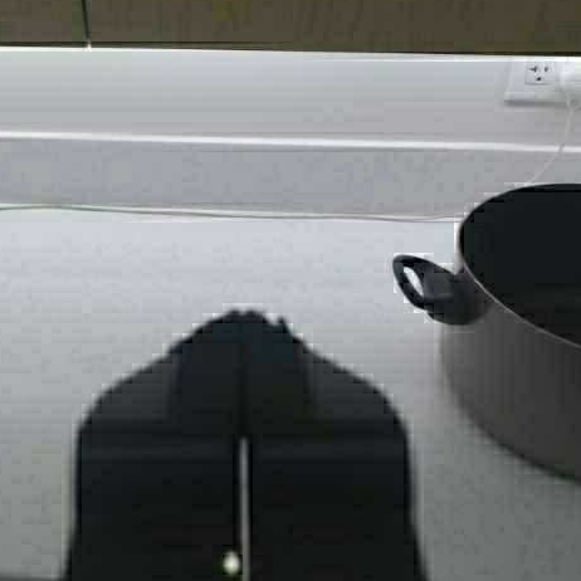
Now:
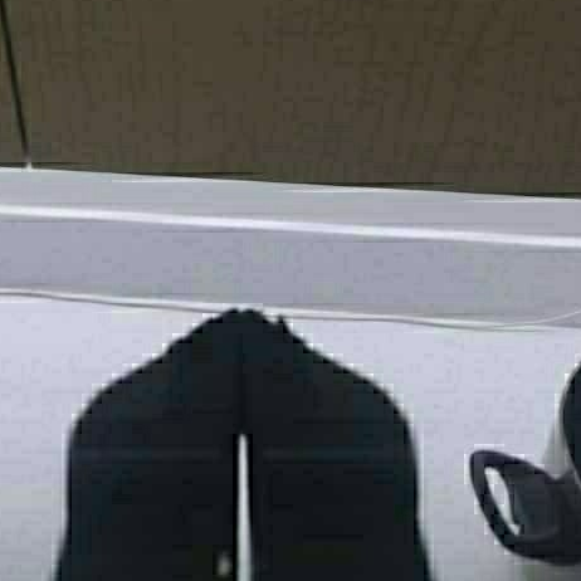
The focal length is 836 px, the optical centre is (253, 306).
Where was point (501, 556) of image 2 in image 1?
[427, 354]
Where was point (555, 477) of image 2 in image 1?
[454, 274]
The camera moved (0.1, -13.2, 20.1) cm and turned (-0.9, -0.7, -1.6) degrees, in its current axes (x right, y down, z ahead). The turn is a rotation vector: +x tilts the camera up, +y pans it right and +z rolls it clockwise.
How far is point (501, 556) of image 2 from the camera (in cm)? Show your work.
Match in image 1: (427, 354)
Lens distortion: small
With the camera's turn undone = (427, 354) rotated by (0.9, 0.7, 1.6) degrees = (436, 346)
Parallax in y = 346 − 556 = -210 px
Pixels from centre = 346 − 306 = 40 px
Depth = (focal length × move down − pixels from centre × move ahead) / parallax = (836 × (-13.2) − 40 × 20.1) / (-210) = (-11035.2 − 804) / (-210) = -11839.2 / (-210) = 56.4 cm
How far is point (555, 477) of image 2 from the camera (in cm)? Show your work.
Match in image 1: (454, 274)
Lens distortion: small
With the camera's turn undone = (454, 274) rotated by (0.9, 0.7, 1.6) degrees = (466, 267)
Parallax in y = 267 − 477 = -210 px
Pixels from centre = 267 − 306 = -39 px
Depth = (focal length × move down − pixels from centre × move ahead) / parallax = (836 × (-13.2) − (-39) × 20.1) / (-210) = (-11035.2 − (-783.9)) / (-210) = -10251.3 / (-210) = 48.8 cm
